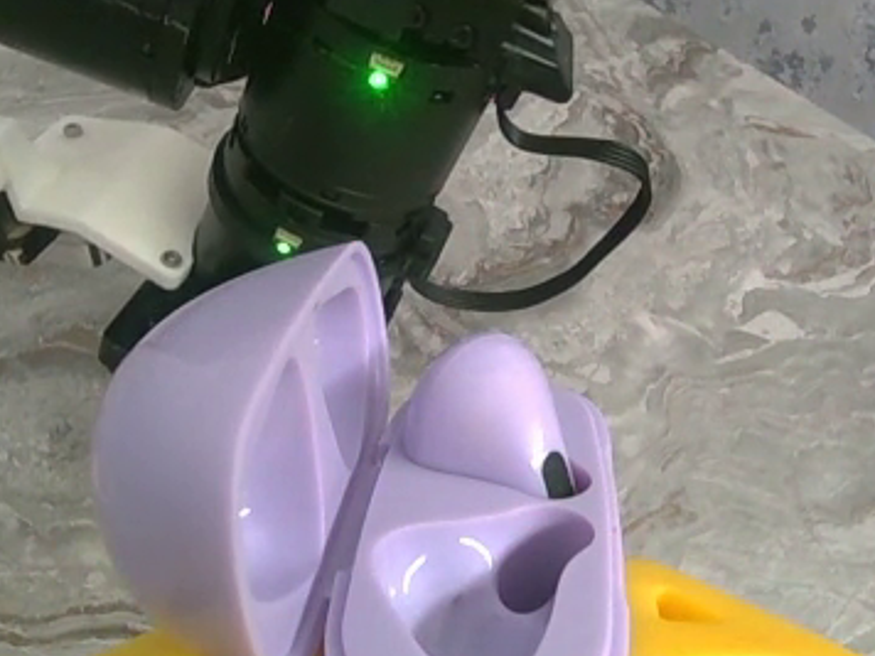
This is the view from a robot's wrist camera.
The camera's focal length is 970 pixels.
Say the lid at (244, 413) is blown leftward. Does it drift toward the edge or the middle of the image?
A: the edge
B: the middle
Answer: A
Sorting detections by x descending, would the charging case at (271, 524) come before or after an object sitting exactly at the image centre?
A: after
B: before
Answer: A
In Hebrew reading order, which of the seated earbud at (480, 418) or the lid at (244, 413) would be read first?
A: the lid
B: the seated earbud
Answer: B
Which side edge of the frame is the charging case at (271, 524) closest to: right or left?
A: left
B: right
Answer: A
